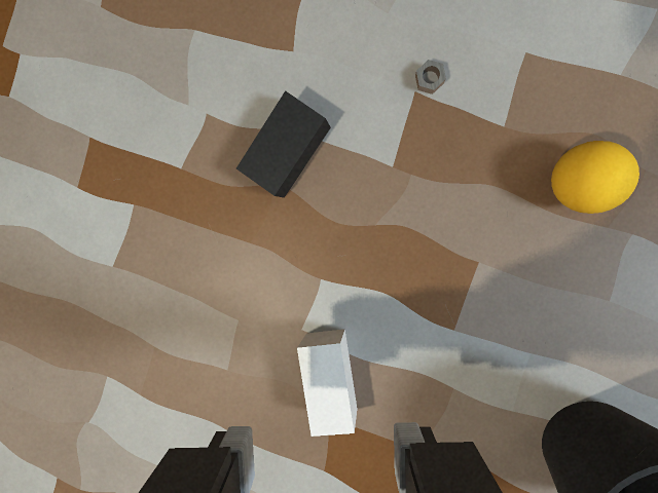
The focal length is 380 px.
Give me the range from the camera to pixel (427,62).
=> I'd say 227 millimeters.
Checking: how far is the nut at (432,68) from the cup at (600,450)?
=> It comes to 227 millimeters.
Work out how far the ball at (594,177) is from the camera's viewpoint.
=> I'd say 193 millimeters.
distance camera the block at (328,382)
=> It's 230 millimeters away.
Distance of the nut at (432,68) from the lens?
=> I'd say 230 millimeters.
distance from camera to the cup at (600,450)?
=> That's 188 millimeters.
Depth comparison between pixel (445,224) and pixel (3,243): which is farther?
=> Pixel (3,243) is the more distant one.
